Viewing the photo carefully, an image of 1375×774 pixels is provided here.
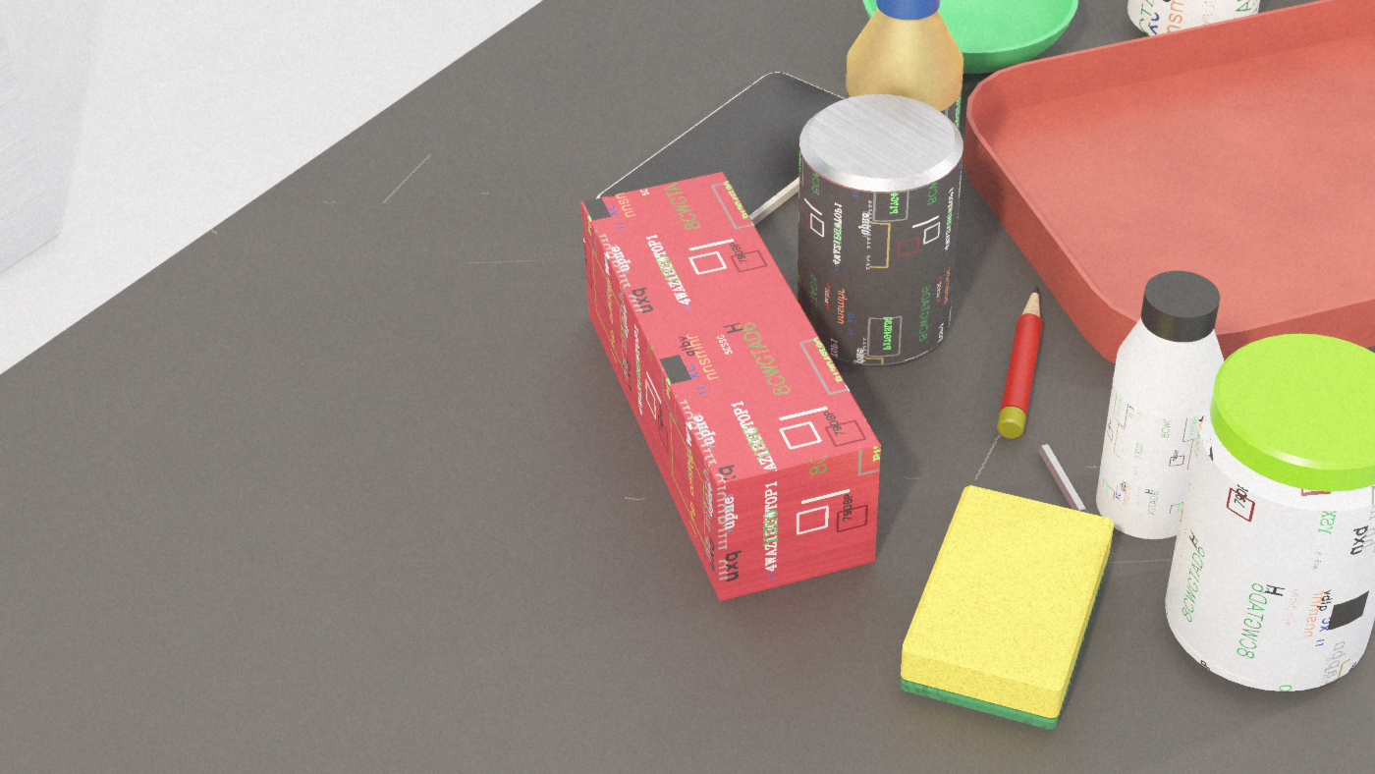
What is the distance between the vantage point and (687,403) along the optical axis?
890 mm

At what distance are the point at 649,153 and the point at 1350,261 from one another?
36.6 centimetres

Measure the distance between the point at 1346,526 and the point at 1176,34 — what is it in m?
0.449

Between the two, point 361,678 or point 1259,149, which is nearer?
point 361,678

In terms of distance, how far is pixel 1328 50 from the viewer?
119.7 centimetres

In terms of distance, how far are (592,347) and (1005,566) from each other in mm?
250

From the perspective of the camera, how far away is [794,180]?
1.109m

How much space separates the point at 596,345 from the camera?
1027 mm

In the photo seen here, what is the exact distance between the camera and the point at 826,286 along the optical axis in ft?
3.234

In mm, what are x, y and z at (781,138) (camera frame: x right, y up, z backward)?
(50, 132, -1137)

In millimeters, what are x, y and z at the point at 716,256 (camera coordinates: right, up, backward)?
(13, 59, -963)

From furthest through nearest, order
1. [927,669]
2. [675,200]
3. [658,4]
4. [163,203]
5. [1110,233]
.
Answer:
[163,203]
[658,4]
[1110,233]
[675,200]
[927,669]

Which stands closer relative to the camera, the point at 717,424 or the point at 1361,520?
the point at 1361,520

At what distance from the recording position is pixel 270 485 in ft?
3.151

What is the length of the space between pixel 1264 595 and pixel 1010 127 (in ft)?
1.315

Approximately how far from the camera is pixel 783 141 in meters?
1.135

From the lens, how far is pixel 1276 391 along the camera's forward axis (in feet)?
2.631
